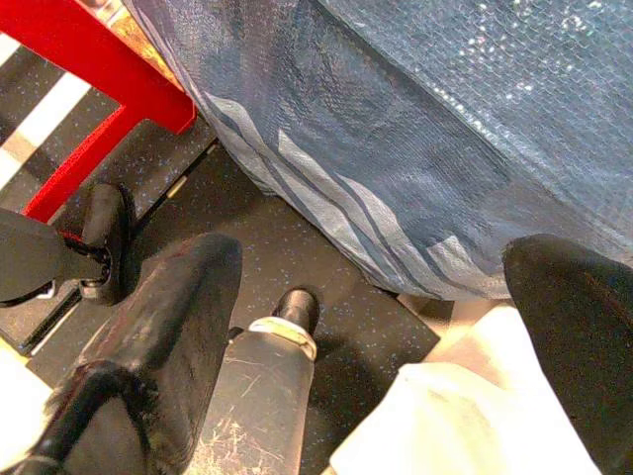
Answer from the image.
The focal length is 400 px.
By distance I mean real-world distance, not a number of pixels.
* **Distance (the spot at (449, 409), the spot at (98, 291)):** 553 mm
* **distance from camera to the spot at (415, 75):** 146 mm
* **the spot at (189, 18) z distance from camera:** 262 mm
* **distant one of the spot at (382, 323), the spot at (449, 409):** The spot at (382, 323)
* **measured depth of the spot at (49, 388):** 682 mm
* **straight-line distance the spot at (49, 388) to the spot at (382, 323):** 575 mm
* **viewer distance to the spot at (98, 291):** 613 mm
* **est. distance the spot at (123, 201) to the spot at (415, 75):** 615 mm
